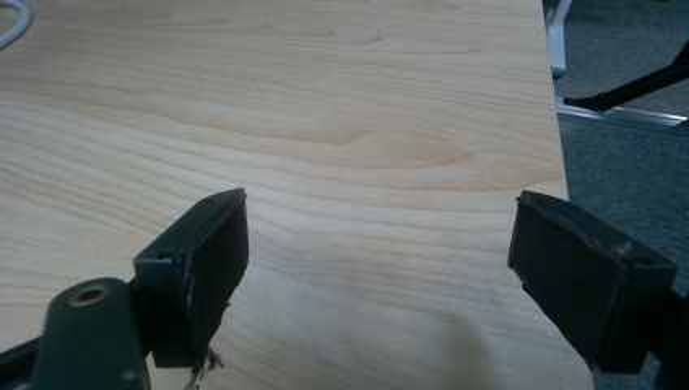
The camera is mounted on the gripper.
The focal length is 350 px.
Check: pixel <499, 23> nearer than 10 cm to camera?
No
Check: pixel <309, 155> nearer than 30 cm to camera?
Yes
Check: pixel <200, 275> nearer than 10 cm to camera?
Yes
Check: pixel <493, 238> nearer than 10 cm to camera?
No
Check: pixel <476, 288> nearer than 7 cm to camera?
No
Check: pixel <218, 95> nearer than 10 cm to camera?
No
